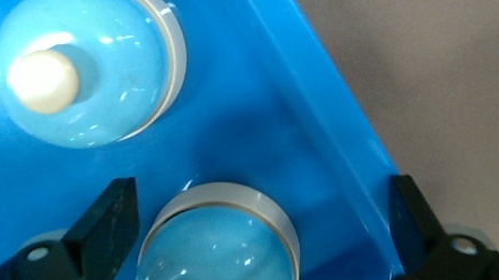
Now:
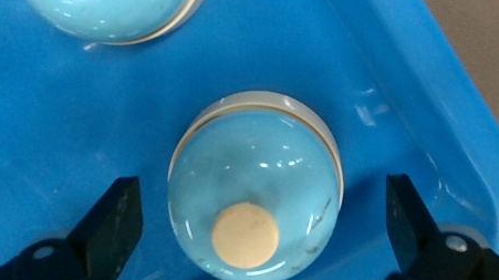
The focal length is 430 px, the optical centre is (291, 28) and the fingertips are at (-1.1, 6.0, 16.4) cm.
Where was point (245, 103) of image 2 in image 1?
[208, 199]
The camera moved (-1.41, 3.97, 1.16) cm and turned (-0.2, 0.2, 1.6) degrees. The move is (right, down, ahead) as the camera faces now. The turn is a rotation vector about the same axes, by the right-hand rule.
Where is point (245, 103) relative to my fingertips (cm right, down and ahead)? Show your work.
In image 1: (208, 199)
Lens distortion: small
With the camera's turn undone = (208, 199) rotated by (0.2, -0.2, -1.6) degrees = (211, 200)
Disparity in y = 200 - 103 = 97 px
Pixels from centre = 200 - 28 = 172 px
Depth = (focal length * move down - pixels from centre * move ahead) / disparity = (430 * 3.97 - 172 * 1.16) / 97 = (1707.1 - 199.52) / 97 = 1507.58 / 97 = 15.5 cm
Right of the camera = (x - centre x) * depth / focal length = (245 - 291) * 15.5 / 430 = -1.7 cm
Down from the camera = (y - centre y) * depth / focal length = (103 - 28) * 15.5 / 430 = 2.7 cm
From the fingertips = (right, down, depth) - fingertips = (-1.7, 2.7, 15.5) - (-1.1, 6.0, 16.4) = (-0.6, -3.3, -0.9) cm
If I closed now, would that point be between the fingertips? no
